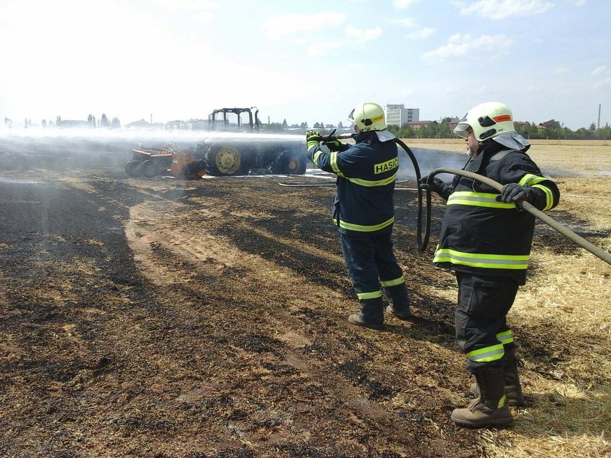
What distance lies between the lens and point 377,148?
4.04 metres

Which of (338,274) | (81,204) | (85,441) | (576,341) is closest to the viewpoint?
(85,441)

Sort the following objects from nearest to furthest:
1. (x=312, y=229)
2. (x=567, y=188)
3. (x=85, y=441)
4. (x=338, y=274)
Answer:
(x=85, y=441) → (x=338, y=274) → (x=312, y=229) → (x=567, y=188)

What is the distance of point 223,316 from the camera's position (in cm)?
429

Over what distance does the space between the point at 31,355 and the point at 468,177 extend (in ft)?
11.1

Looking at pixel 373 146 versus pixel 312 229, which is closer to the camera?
pixel 373 146

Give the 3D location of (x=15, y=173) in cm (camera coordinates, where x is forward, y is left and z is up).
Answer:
(1568, 1002, 191)

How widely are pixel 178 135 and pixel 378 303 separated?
20.2m

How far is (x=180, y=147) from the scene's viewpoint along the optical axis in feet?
59.3

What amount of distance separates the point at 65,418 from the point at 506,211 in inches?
114

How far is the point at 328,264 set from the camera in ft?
19.8

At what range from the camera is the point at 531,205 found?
2400mm

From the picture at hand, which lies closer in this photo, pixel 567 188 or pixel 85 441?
pixel 85 441

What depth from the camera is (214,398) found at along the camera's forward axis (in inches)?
117

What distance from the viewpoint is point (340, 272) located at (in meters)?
5.77

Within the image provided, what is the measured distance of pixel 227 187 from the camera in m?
13.3

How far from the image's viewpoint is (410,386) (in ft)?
10.5

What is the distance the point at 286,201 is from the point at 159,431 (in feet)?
27.7

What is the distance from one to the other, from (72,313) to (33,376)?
3.74 ft

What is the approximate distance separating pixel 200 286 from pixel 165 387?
6.99 ft

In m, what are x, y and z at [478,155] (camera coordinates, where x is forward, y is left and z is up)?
(2.90, -1.11, 0.47)

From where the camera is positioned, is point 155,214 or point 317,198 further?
point 317,198

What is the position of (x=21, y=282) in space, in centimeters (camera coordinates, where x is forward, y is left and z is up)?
(492, 308, -58)
